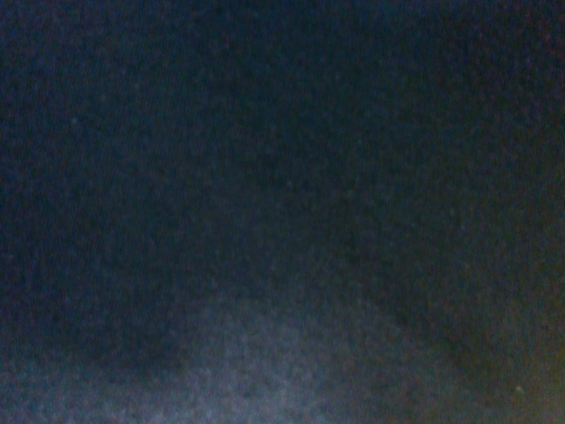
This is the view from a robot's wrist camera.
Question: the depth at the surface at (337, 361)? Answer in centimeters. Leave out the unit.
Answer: 9.2

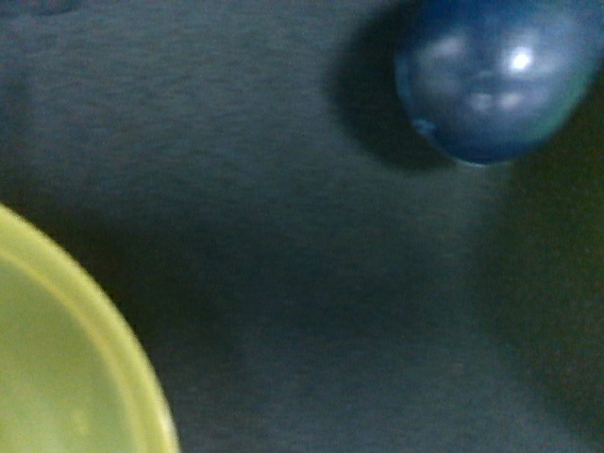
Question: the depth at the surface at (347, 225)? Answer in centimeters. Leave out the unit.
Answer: 15.6

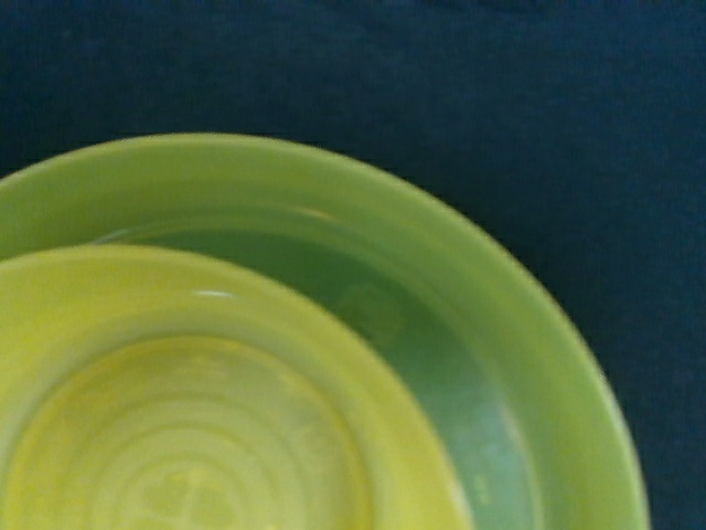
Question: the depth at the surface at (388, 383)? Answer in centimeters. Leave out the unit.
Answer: 15.5

